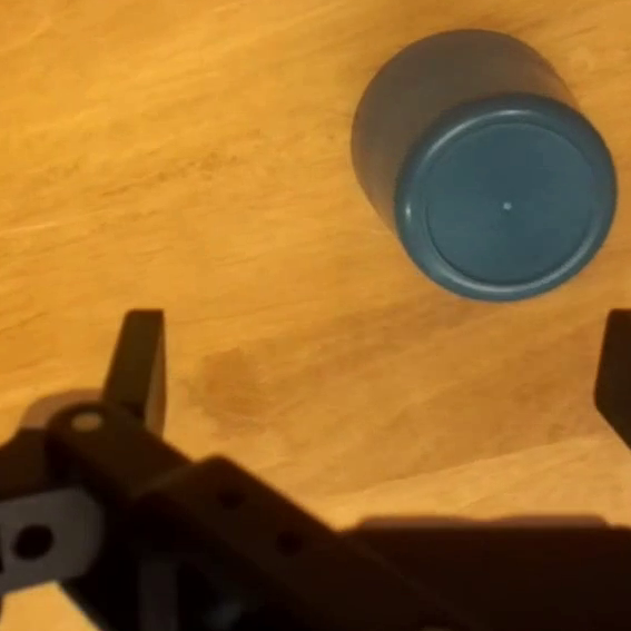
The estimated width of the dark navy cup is 5.5cm.
